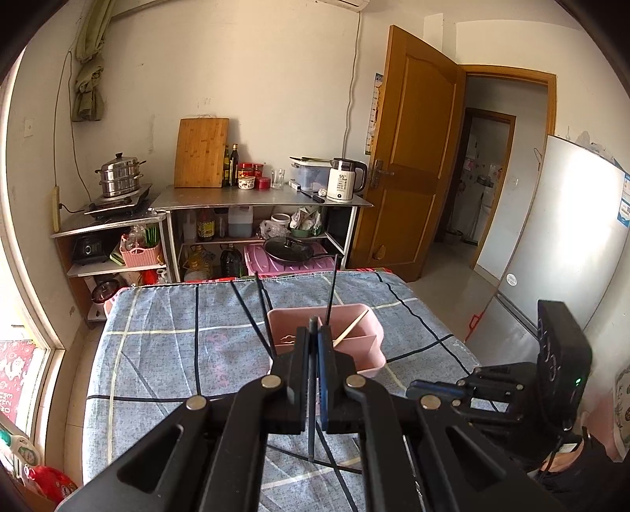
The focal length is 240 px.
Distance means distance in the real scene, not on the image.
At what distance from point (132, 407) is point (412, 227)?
6.207 feet

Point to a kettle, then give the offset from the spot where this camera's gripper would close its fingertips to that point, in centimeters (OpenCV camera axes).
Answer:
(346, 185), offset (18.9, -49.3, 111.1)

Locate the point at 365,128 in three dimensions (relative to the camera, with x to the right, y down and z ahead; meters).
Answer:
(0.395, -1.048, 1.535)

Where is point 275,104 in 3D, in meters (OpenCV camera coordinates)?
(-0.228, -1.046, 1.258)

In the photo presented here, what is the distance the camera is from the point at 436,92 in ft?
3.797

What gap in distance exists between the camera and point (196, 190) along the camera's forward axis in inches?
48.34

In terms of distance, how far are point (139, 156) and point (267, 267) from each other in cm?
110.2

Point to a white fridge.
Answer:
(559,244)

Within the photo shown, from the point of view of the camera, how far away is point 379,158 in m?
1.323

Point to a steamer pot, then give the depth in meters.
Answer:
(117,177), 0.862 meters

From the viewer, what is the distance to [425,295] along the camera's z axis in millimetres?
1930

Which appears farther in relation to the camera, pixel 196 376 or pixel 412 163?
pixel 412 163

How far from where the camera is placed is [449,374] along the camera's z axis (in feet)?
1.298

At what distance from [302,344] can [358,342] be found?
23.8 cm

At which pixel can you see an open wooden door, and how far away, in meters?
(413, 158), 1.395 meters

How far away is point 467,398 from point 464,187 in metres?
3.759

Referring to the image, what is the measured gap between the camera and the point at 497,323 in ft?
2.803

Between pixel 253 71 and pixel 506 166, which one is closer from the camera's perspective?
pixel 253 71

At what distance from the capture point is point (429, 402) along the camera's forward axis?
0.213ft

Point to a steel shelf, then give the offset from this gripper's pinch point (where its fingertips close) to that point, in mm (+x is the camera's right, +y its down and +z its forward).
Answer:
[259, 197], offset (-275, -424, 1097)

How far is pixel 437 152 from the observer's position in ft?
4.695

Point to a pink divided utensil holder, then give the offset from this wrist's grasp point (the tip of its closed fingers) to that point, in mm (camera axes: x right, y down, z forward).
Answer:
(366, 355), offset (80, 88, 202)

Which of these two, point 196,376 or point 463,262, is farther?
point 463,262
